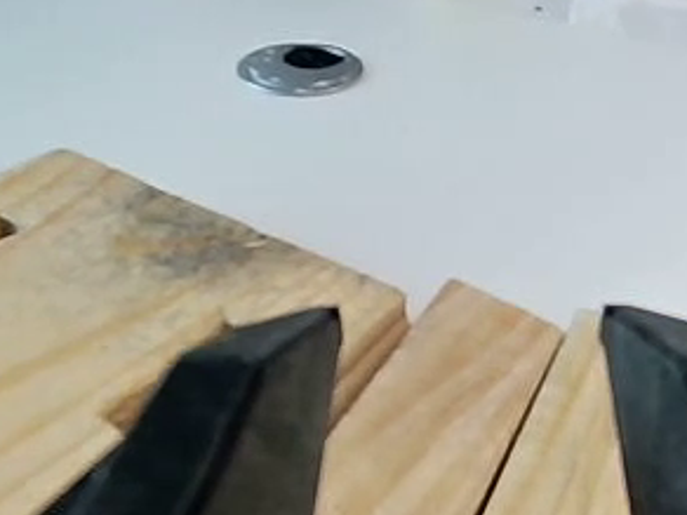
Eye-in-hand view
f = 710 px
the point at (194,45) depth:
38.8 centimeters
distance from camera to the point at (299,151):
29.7 centimeters
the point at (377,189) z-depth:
27.2 centimeters
